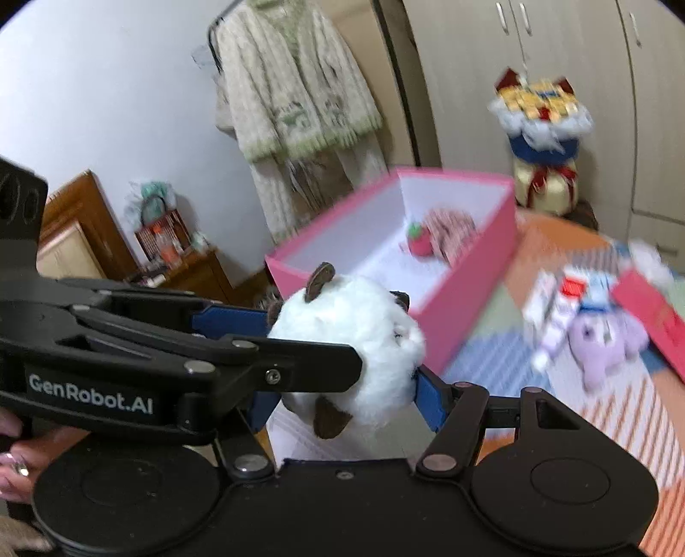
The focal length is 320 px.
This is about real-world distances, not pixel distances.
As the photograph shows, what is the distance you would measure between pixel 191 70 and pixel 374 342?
1.70 metres

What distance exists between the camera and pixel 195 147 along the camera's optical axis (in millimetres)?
1329

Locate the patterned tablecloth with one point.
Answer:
[612, 411]

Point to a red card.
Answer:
[651, 317]

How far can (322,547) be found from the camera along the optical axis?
37mm

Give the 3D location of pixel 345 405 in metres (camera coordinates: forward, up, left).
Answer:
(0.125, -0.043, 0.000)

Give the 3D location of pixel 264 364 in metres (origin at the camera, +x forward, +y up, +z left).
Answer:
(0.092, -0.019, 0.024)

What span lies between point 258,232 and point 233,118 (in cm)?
88.6

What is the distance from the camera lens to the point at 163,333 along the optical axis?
0.255ft

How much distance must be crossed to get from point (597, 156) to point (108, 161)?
190.6 centimetres

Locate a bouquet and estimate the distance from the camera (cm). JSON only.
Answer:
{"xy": [542, 112], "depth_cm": 54.7}

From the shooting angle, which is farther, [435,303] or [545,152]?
[545,152]

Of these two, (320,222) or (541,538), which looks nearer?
(541,538)

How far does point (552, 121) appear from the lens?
1.766ft

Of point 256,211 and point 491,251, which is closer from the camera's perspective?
point 491,251

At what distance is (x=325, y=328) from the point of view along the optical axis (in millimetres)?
121

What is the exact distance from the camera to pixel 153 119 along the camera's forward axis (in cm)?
112.4

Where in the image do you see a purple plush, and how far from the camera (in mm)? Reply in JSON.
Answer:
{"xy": [608, 343], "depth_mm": 232}

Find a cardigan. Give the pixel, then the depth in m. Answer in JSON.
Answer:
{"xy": [296, 82], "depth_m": 0.915}

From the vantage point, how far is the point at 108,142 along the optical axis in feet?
3.36

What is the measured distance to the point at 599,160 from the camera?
2.241 feet

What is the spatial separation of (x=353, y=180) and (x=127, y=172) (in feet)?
3.50
